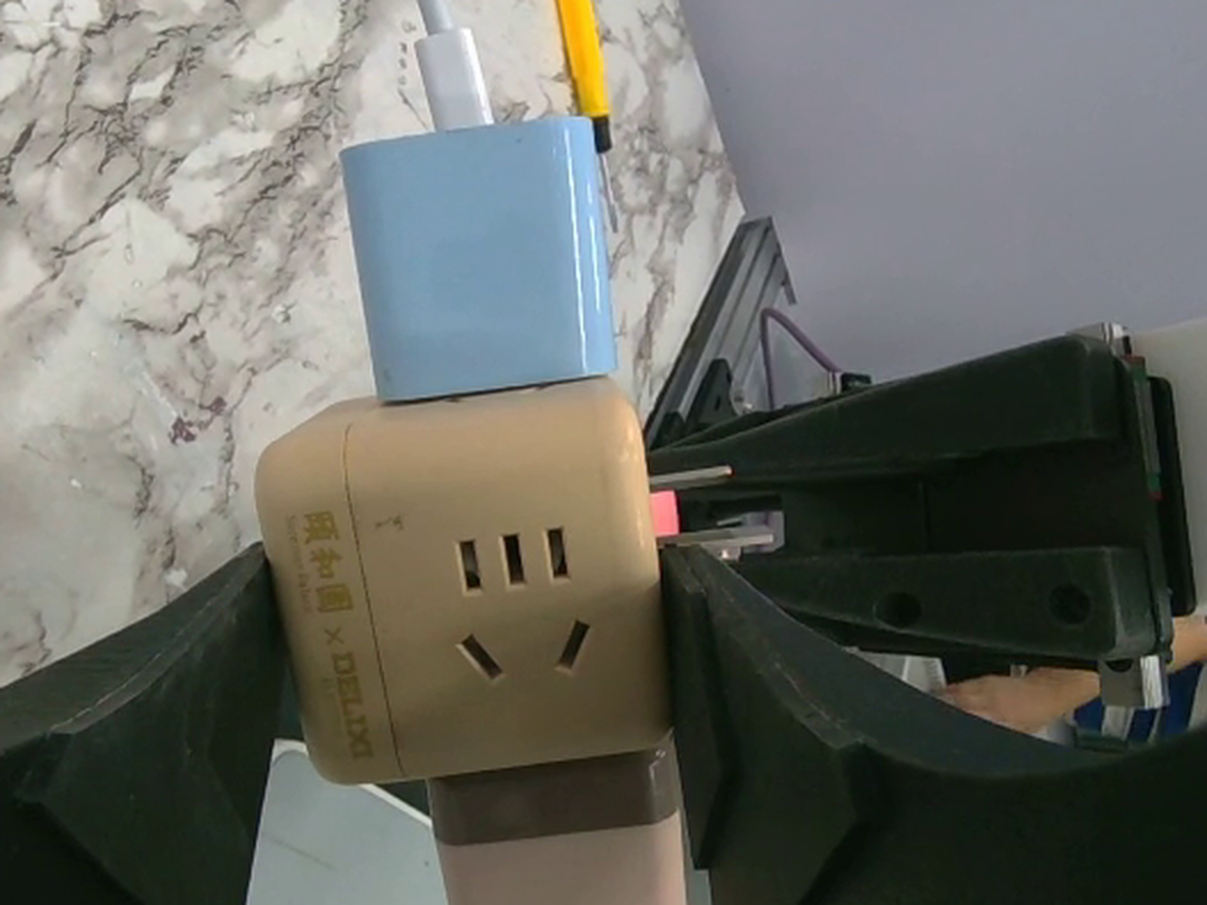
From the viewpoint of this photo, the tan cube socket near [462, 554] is 13.0 centimeters away.
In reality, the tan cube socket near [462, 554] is 5.5 centimeters wide.
